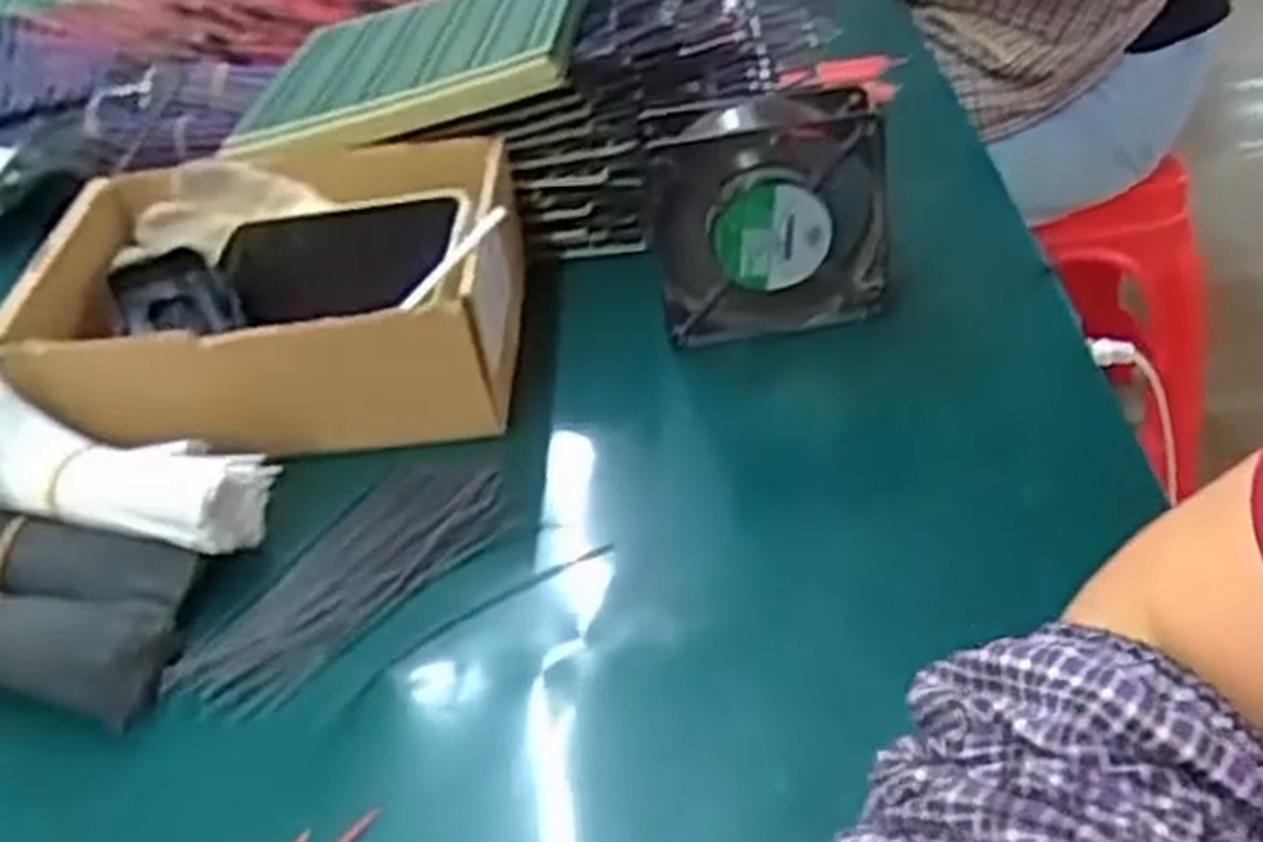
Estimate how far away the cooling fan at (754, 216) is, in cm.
64.8
